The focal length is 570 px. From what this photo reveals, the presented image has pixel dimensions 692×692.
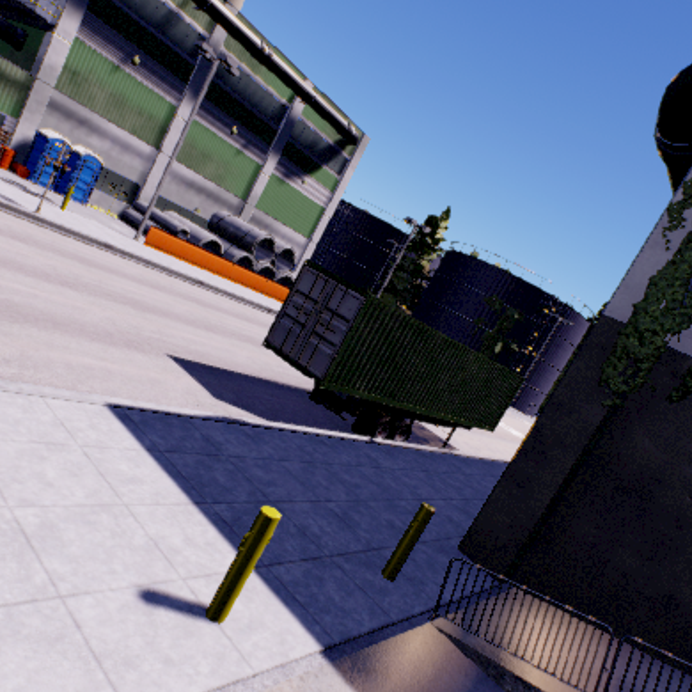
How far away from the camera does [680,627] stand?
8559mm

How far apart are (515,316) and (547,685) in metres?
55.2

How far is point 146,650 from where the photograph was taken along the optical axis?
4.42m

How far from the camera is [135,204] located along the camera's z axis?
38017mm

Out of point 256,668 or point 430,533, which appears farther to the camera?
point 430,533

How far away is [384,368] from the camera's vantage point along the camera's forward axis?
573 inches

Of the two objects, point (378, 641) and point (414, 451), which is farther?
point (414, 451)

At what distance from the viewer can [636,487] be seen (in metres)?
9.36

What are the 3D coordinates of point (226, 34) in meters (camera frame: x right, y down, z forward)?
(-7.69, -19.75, 37.87)

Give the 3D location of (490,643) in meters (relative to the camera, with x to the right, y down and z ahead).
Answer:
(1.83, 3.78, 6.95)

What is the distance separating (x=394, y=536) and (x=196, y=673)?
5.36 m

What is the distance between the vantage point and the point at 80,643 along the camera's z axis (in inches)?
164

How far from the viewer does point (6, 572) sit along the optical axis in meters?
4.48

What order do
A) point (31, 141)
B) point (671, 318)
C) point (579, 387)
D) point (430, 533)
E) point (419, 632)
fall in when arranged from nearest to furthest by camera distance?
point (419, 632), point (671, 318), point (579, 387), point (430, 533), point (31, 141)

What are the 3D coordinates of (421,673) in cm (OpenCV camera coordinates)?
(84, 366, 607)

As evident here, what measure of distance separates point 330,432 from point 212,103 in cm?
3272

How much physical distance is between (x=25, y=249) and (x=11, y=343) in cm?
845

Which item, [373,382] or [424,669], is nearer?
[424,669]

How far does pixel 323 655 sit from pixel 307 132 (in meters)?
45.1

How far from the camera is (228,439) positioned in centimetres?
976

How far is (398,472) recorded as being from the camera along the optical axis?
43.4 feet

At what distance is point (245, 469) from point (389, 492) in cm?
374

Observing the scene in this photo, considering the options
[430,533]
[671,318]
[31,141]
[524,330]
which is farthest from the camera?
[524,330]
